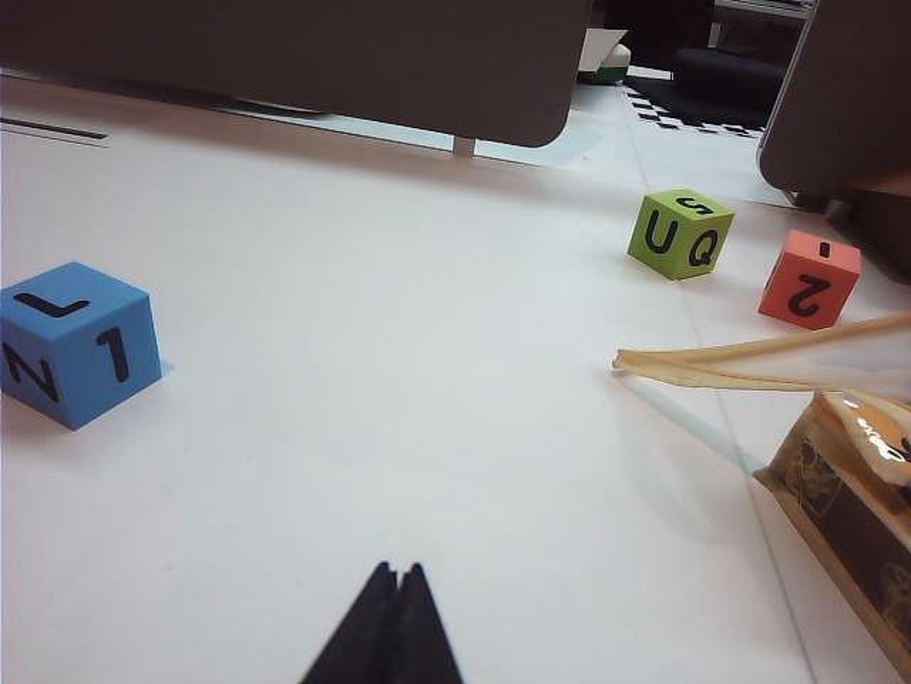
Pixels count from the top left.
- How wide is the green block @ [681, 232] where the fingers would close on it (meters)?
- 0.071 m
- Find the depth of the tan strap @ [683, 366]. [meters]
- 0.390 m
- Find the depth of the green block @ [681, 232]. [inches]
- 19.5 in
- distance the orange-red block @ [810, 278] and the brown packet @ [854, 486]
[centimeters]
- 23.1 cm
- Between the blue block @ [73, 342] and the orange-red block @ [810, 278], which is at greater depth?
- the orange-red block
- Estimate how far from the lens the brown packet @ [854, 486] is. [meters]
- 0.272 m
